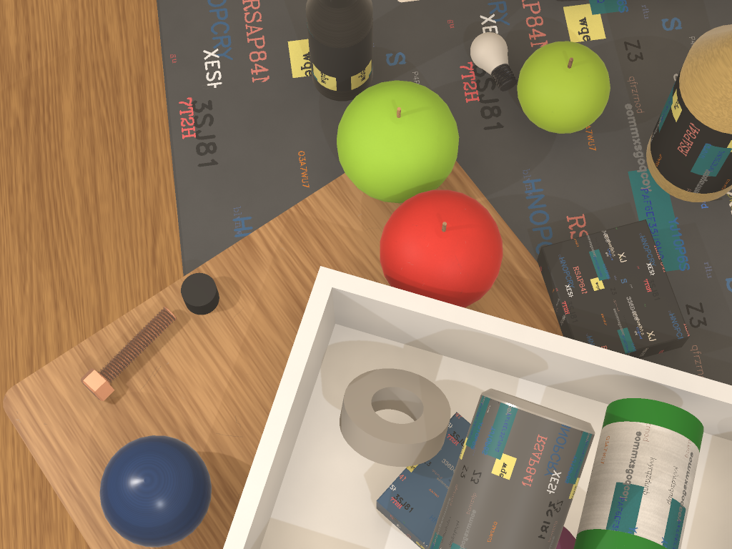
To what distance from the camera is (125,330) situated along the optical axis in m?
0.867

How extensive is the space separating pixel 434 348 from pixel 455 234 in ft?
0.268

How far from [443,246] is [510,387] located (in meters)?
0.108

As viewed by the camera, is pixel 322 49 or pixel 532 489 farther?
pixel 322 49

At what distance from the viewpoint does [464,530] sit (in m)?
0.703

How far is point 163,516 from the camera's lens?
2.514ft

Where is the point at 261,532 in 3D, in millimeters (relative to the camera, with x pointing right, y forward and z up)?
(-63, 798, -156)

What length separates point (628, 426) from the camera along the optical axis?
74.7cm

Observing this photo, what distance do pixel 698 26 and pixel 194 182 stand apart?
37.5 centimetres

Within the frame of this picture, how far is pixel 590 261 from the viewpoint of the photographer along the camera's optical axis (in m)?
0.853

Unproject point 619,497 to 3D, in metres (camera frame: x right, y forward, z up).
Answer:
(0.139, 0.726, -0.123)

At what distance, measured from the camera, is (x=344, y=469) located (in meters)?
0.831

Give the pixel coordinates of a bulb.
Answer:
(493, 58)

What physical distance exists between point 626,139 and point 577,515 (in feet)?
0.867

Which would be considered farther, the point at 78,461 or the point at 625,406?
the point at 78,461

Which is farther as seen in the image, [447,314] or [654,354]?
[654,354]

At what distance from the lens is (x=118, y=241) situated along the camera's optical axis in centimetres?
154.3

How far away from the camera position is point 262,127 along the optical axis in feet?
3.008
